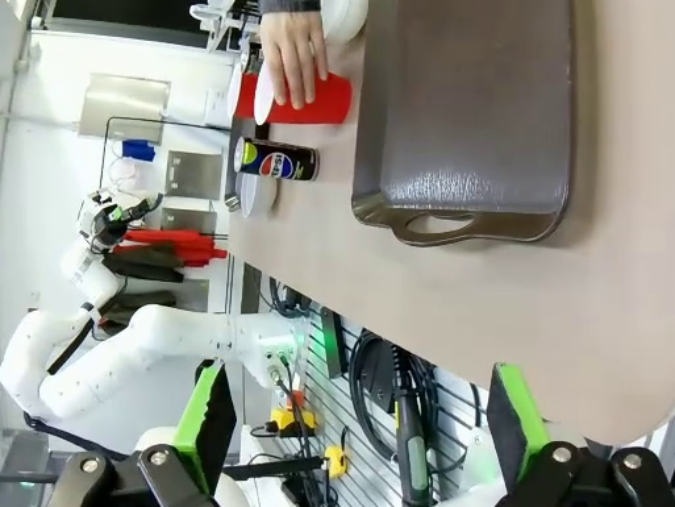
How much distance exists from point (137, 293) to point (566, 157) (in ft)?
15.545

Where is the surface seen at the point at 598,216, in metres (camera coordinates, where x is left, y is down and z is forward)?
(-0.156, -0.021, 0.257)

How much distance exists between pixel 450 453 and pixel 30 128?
463.3 centimetres

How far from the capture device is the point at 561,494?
81 mm

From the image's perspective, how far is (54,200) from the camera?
3.930m

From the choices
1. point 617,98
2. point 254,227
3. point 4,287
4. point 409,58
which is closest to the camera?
point 617,98

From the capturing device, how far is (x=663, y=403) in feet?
0.673

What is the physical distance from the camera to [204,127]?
177.74 inches

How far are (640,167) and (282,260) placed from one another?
64.8cm

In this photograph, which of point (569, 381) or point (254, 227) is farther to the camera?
point (254, 227)

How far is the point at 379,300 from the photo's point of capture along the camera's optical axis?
1.645 feet

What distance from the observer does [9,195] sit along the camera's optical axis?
3.730 metres

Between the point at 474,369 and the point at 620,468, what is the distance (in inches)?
10.89

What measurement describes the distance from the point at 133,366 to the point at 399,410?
0.607 metres

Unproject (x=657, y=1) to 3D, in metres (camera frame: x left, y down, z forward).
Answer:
(-0.185, -0.146, 0.206)

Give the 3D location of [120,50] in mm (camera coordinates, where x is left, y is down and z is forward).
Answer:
(2139, -1960, 4052)

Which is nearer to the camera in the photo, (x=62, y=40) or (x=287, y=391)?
(x=287, y=391)

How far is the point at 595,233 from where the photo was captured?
259mm

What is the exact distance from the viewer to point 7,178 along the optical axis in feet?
12.162

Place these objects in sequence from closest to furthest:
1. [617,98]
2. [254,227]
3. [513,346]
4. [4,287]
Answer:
[617,98], [513,346], [254,227], [4,287]

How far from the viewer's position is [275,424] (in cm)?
102.0

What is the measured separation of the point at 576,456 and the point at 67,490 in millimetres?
113

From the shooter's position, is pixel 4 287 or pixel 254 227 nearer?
pixel 254 227
